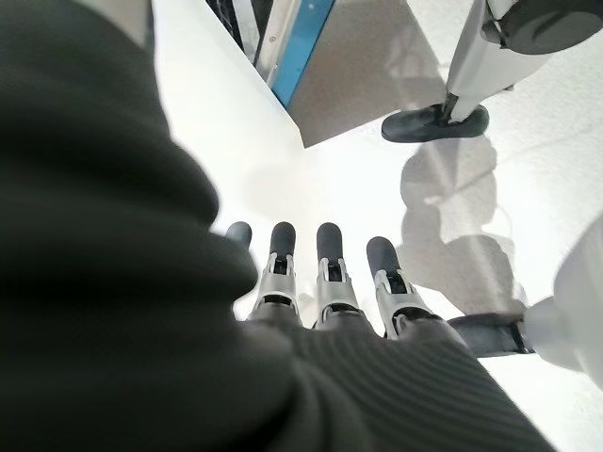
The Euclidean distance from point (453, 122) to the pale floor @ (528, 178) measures 14.5cm.
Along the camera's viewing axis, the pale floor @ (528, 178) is 43.9cm out.
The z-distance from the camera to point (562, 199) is 41.6cm.
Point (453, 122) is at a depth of 46.5cm.
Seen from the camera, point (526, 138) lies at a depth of 45.3cm.
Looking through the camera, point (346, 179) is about 53.4cm away.
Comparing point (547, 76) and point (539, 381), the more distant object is point (547, 76).
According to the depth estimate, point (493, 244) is 43.3cm from the camera.
